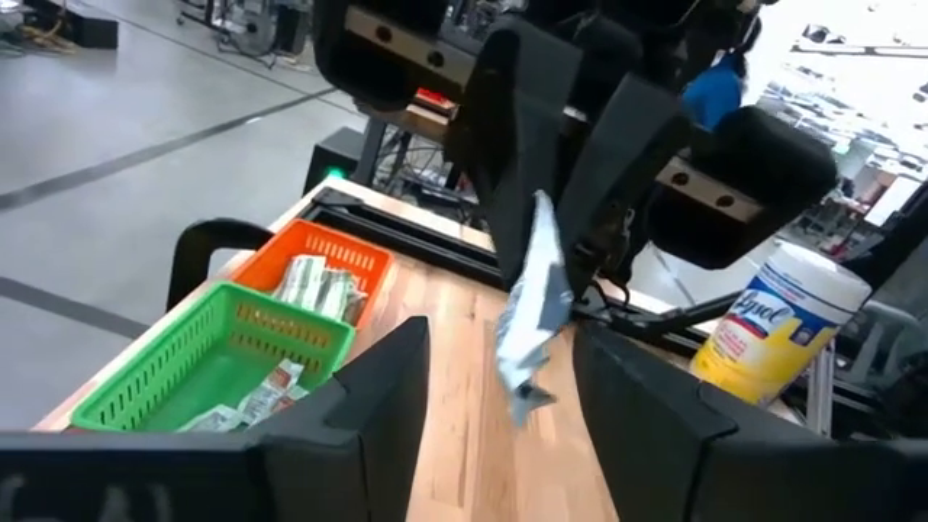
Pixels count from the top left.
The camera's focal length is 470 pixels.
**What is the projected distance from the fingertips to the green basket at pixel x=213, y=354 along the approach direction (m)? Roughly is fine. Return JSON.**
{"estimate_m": 0.22}

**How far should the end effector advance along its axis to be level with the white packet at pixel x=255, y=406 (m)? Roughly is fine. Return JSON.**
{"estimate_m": 0.18}

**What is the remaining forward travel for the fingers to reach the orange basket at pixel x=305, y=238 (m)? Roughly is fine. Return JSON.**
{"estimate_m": 0.38}

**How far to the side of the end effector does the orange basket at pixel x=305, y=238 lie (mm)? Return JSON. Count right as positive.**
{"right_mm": -183}

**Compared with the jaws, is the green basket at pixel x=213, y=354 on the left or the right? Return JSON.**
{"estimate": "left"}

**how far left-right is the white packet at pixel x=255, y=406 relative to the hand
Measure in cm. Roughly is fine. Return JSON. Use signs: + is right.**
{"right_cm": -16}

